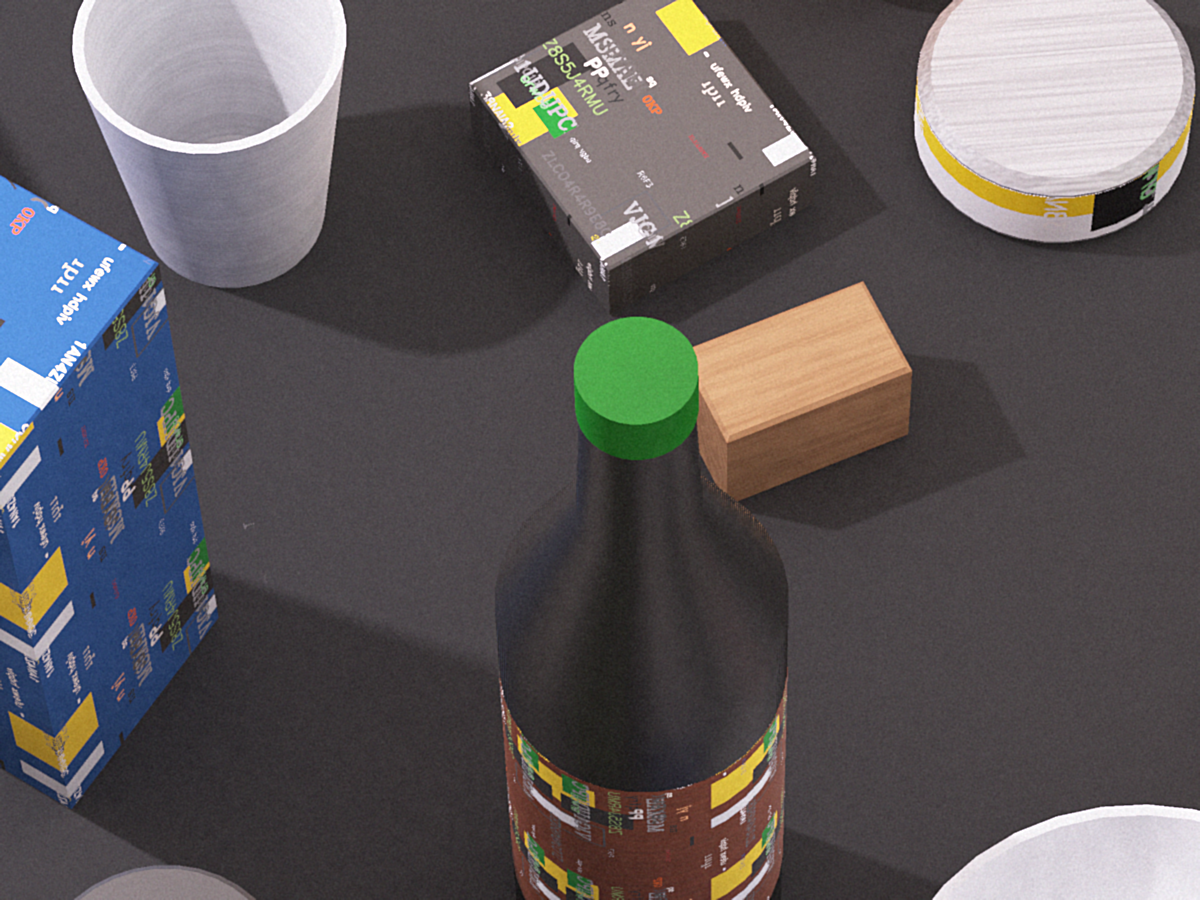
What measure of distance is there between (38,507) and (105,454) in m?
0.032

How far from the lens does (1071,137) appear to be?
164.2 cm

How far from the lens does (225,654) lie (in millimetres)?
1598

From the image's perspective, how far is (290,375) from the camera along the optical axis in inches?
64.78

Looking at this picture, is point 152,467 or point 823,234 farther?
point 823,234

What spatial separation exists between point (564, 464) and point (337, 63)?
0.463ft

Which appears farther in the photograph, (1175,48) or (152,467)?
(1175,48)

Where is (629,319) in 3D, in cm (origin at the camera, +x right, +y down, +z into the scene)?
(0.7, -3.1, 130.1)

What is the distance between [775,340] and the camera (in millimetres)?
1602

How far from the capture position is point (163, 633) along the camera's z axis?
1.569 m

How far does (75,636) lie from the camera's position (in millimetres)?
1509

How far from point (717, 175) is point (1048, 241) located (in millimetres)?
104

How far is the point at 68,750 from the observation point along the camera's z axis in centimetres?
154.7

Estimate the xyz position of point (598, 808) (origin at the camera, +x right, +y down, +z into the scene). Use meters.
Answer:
(0.000, 0.094, 1.418)

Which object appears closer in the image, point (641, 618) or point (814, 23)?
point (641, 618)

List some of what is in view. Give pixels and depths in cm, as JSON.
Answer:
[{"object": "block", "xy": [800, 392], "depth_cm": 159.3}, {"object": "cup", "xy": [218, 98], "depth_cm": 167.0}]

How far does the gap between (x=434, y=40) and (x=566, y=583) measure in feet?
1.270

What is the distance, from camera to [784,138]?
65.07 inches
